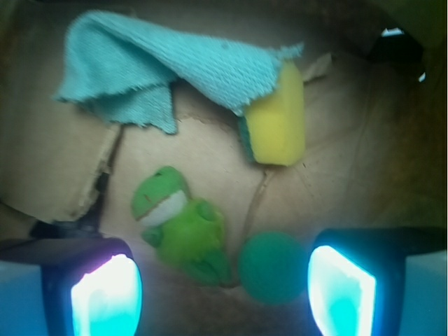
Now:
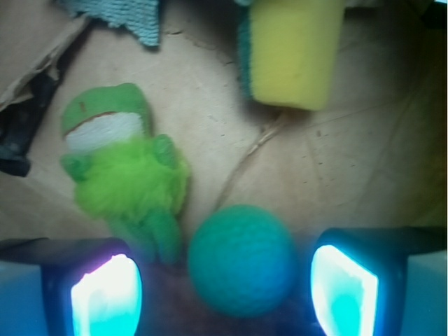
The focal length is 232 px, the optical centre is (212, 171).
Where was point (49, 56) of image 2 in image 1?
[102, 160]
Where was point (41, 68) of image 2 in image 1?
[100, 171]
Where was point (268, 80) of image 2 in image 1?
[264, 153]
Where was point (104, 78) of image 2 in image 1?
[142, 162]
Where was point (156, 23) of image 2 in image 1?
[172, 118]
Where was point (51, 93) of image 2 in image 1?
[107, 182]
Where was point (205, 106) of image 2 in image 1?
[220, 164]
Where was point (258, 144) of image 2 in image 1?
[264, 185]
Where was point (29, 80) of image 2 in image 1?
[96, 183]
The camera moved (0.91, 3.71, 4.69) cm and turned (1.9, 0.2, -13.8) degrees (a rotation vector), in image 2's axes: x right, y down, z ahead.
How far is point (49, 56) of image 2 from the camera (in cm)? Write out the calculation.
Same point in image 1: (102, 160)
Lens distortion: too large to triangulate
Depth by eye ≈ 10.7 cm
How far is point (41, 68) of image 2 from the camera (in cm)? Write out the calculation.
Same point in image 1: (100, 171)
Lens distortion: too large to triangulate
Depth by eye ≈ 10.5 cm
